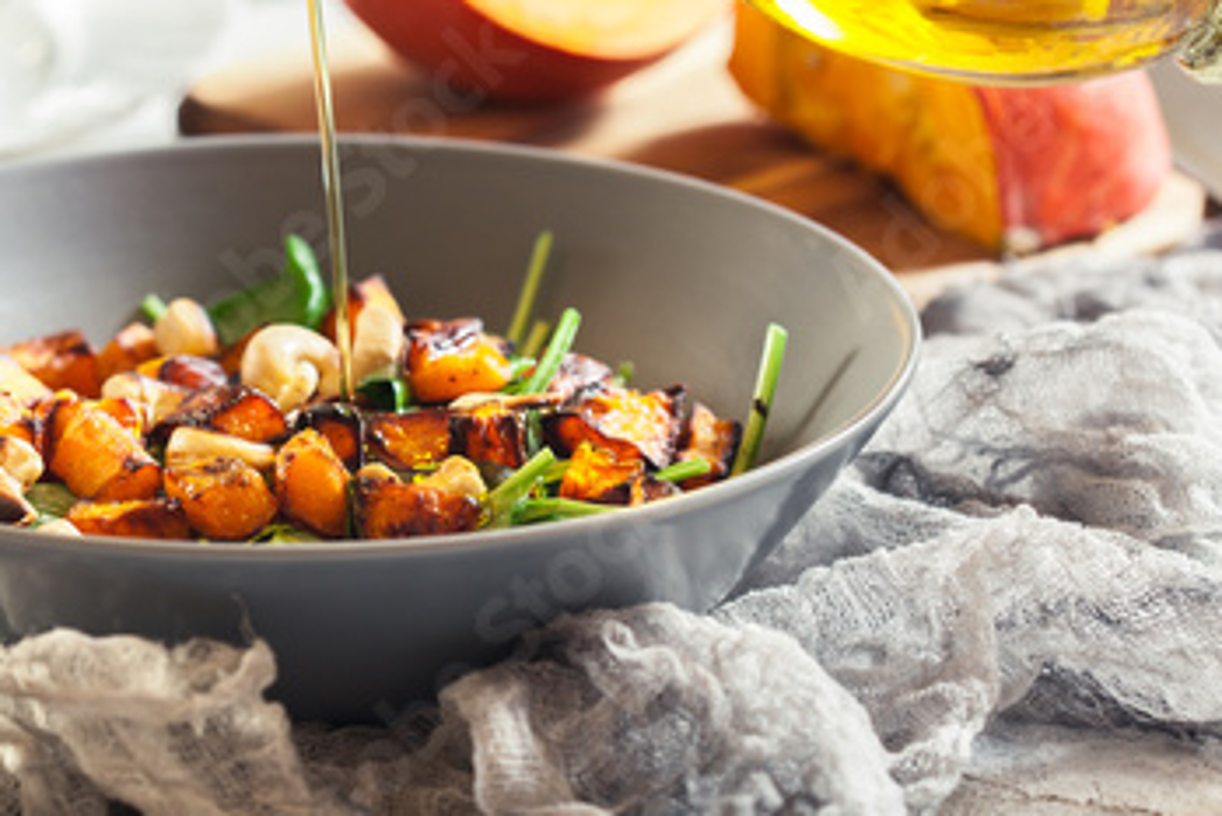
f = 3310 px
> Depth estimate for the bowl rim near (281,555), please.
approx. 20.2in
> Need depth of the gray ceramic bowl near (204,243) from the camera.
approx. 27.6in
